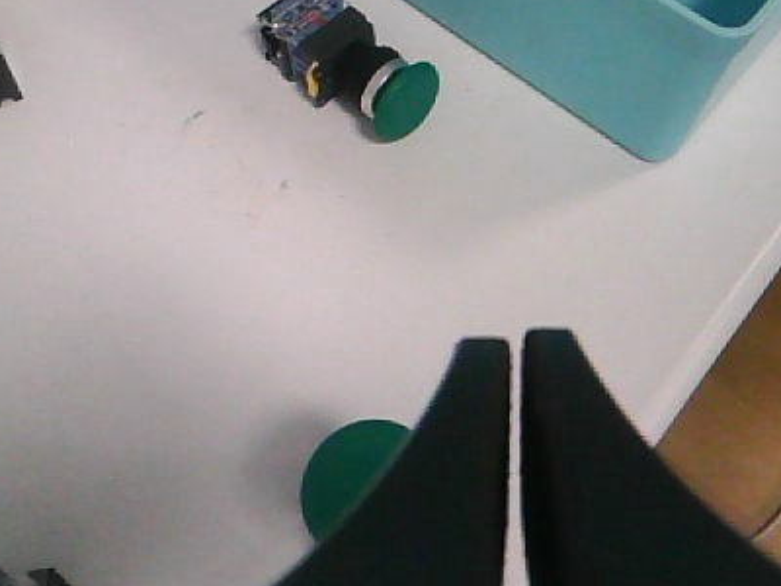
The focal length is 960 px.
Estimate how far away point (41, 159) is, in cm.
38.9
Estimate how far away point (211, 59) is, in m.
0.426
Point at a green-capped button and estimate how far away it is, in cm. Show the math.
Position in the image: (403, 102)
Opposite edges: (379, 133), (432, 66)
Size in the image = sqrt((432 - 379)^2 + (133 - 66)^2) = 85 px
Actual size: about 3.6 cm
Depth = focal length * actual size / size in the image = 960 * 3.6 / 85 = 40.7 cm
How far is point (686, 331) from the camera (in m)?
0.384
